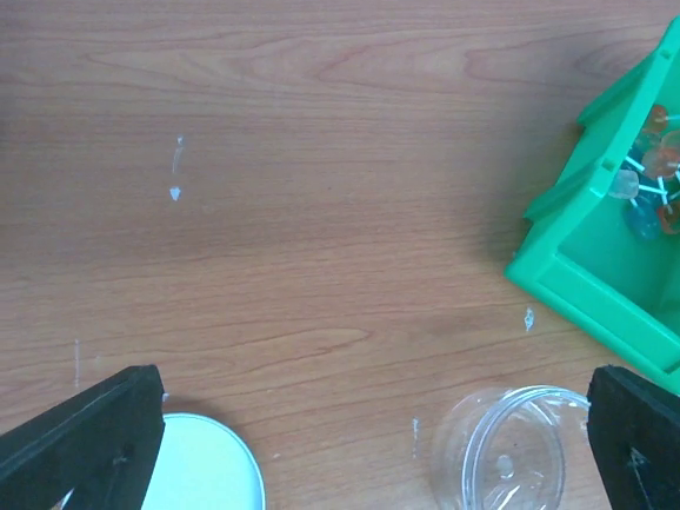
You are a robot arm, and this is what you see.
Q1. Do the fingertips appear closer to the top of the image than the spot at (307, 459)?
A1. yes

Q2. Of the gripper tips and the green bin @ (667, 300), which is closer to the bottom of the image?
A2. the gripper tips

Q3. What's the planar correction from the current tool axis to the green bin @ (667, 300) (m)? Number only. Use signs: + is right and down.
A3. 0.189, 0.094

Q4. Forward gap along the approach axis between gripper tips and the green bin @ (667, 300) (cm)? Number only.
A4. 17.7

